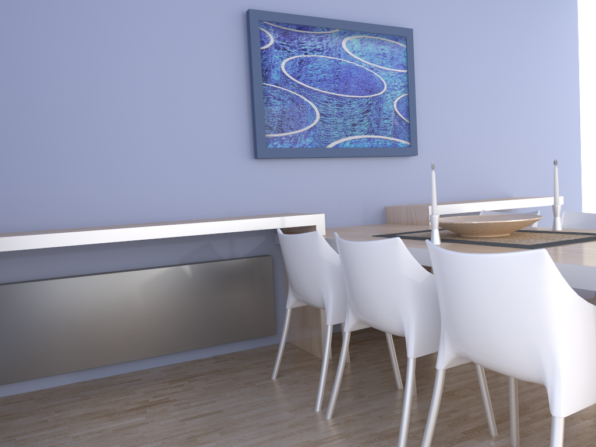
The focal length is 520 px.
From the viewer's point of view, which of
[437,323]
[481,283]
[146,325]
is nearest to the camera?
[481,283]

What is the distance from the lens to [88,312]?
275 centimetres

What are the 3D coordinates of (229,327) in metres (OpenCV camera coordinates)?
(-0.41, 0.63, 3.11)

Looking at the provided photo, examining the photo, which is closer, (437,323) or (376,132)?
(437,323)

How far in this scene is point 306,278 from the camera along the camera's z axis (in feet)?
7.89

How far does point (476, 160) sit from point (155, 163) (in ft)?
8.23

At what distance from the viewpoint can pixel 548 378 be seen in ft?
4.33

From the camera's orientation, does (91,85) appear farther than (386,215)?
No

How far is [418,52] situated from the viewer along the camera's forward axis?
380 cm

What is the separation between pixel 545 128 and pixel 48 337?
410 cm

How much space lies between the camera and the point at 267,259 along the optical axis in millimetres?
3213

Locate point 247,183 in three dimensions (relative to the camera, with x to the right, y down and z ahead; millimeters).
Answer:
(-318, -253, 3225)

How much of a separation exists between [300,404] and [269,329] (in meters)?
0.90

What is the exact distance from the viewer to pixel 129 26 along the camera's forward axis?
9.47 ft

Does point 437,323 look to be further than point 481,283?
Yes

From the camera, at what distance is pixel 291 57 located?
3.26 m

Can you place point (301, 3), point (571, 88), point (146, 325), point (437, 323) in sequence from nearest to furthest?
1. point (437, 323)
2. point (146, 325)
3. point (301, 3)
4. point (571, 88)

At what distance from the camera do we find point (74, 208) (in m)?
2.78

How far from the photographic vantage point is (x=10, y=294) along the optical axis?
2587 mm

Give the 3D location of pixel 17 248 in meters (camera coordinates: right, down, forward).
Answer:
(-1.23, 0.11, 2.26)

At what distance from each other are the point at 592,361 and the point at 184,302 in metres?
2.18

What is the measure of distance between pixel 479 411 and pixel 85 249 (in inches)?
83.9

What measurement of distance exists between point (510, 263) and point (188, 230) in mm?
1687
